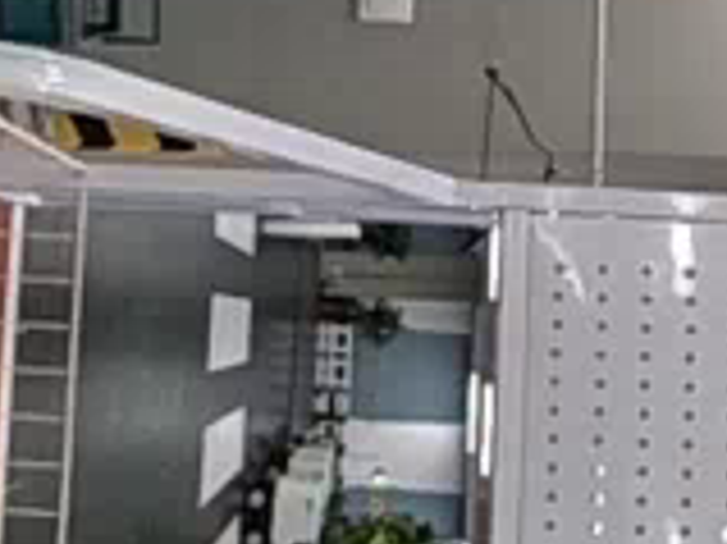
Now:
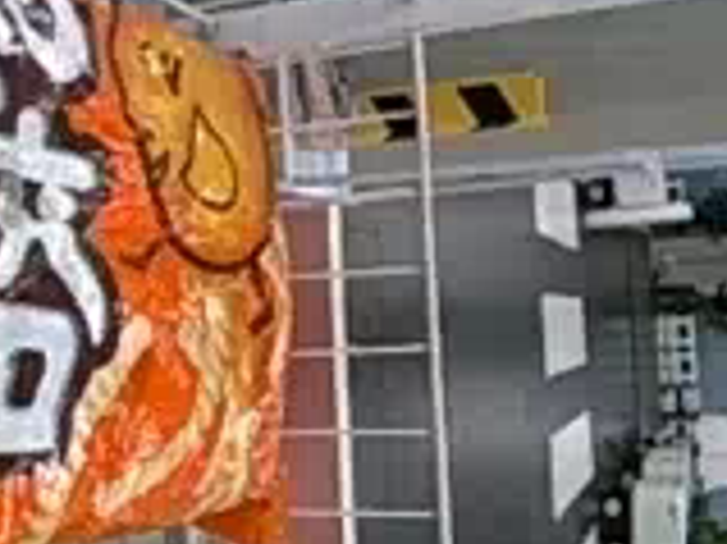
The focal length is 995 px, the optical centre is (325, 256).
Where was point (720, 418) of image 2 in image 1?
[363, 422]
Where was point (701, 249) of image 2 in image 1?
[366, 265]
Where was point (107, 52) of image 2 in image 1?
out of view
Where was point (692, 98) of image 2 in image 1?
hidden
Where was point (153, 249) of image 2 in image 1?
out of view
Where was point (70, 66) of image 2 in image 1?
out of view
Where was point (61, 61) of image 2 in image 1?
out of view
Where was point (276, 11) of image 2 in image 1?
[2, 164]
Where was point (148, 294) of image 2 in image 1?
out of view
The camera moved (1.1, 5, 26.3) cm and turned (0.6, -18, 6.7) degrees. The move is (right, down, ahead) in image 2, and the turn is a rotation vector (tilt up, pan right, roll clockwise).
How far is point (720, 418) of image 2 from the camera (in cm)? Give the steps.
In image 1: (363, 422)
Lens distortion: small
Corrected for the turn = (363, 422) rotated by (-0.6, 18, -6.7) degrees = (712, 419)
Parallax in x = 712 - 720 = -8 px, too small to triangulate
Estimated depth: about 782.2 cm
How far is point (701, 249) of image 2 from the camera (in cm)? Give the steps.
In image 1: (366, 265)
Lens distortion: small
Corrected for the turn = (366, 265) rotated by (-0.6, 18, -6.7) degrees = (695, 252)
Parallax in x = 695 - 701 = -6 px, too small to triangulate
Estimated depth: about 784.6 cm
